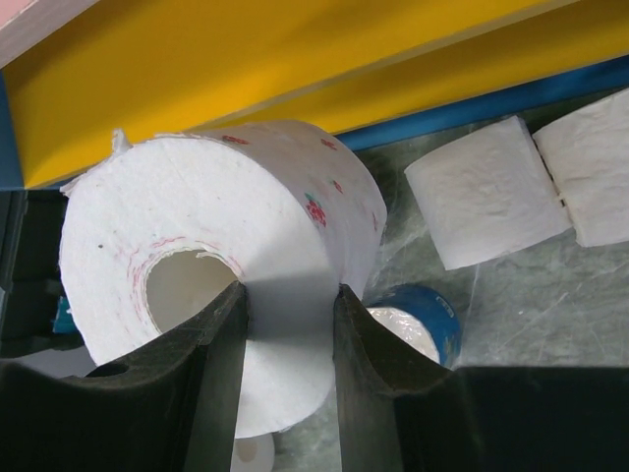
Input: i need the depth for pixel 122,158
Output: 132 mm
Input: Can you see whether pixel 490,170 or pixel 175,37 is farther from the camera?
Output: pixel 490,170
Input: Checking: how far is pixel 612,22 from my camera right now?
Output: 259 mm
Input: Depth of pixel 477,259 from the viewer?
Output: 350 mm
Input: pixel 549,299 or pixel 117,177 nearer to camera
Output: pixel 117,177
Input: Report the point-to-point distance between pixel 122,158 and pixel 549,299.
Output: 420 mm
